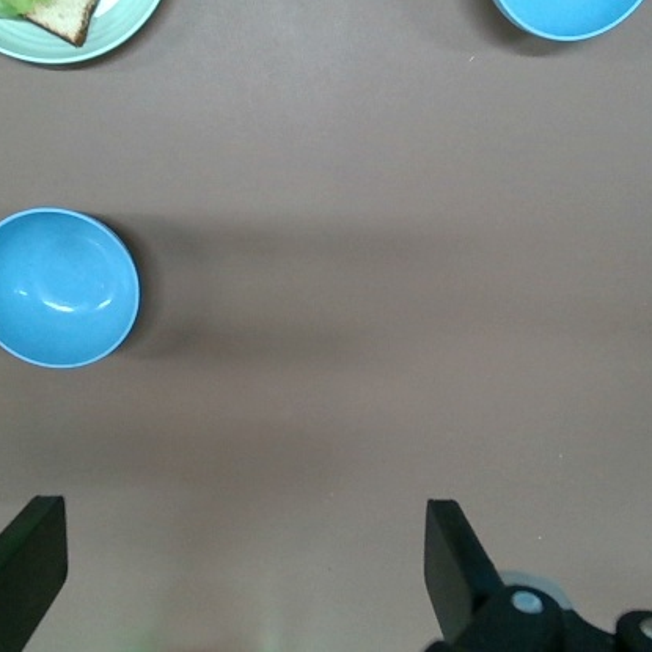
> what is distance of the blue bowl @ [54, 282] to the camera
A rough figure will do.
54 centimeters
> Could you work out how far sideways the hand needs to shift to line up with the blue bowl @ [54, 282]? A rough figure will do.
20 centimeters to the left
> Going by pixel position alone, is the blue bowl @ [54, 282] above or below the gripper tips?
above
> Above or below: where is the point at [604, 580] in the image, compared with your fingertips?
below
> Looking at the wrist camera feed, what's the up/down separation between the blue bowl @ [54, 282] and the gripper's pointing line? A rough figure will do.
3 centimeters up
